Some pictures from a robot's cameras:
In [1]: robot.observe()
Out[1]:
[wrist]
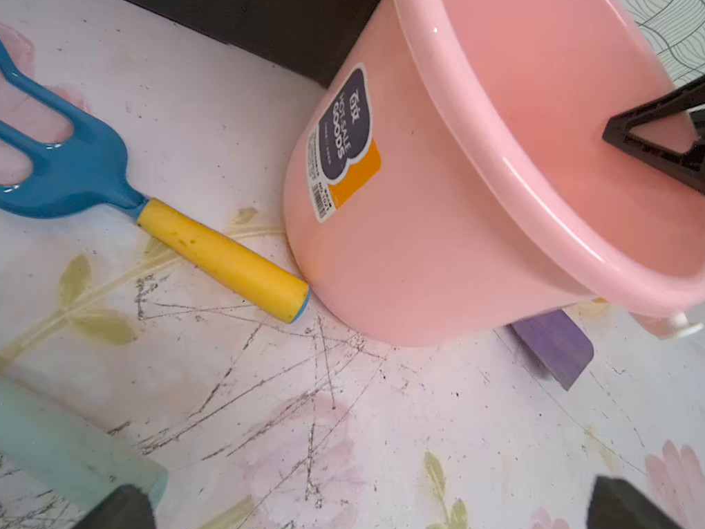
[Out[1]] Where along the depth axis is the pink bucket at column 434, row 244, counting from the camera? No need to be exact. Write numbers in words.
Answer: twenty centimetres
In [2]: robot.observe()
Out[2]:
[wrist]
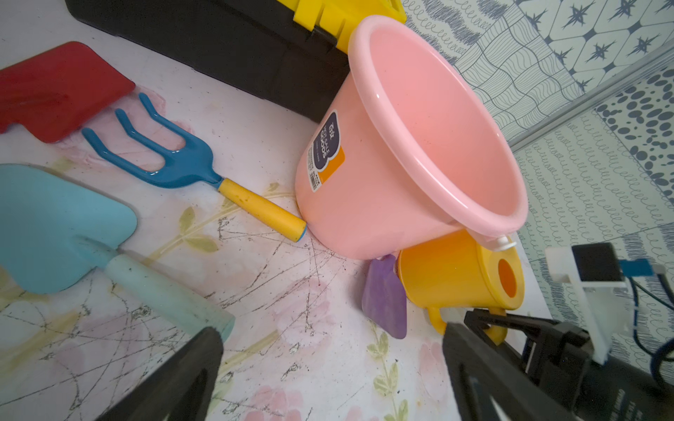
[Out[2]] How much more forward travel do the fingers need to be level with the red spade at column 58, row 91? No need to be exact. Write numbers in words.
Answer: seventeen centimetres
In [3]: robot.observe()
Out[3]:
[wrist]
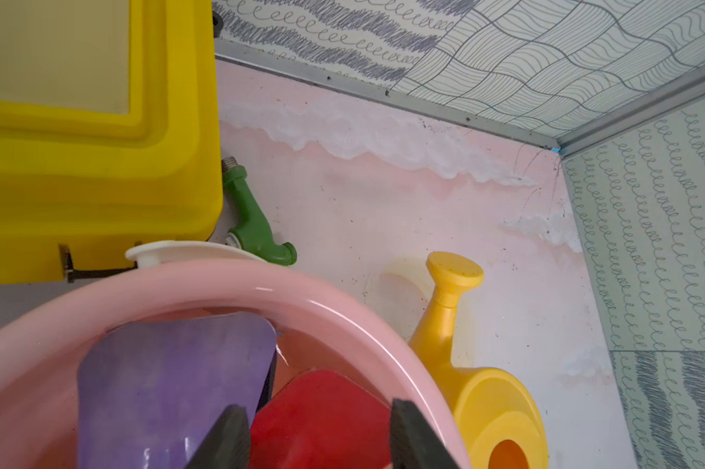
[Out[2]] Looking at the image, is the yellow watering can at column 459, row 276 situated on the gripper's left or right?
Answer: right
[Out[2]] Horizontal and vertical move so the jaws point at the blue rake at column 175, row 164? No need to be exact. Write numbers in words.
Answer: left: sixteen centimetres / up: one centimetre
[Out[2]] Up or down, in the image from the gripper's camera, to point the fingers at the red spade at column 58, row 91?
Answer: up
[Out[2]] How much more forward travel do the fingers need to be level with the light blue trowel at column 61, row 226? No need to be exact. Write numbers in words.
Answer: nine centimetres
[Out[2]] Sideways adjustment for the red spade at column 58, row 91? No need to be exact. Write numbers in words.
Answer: left: twenty-five centimetres
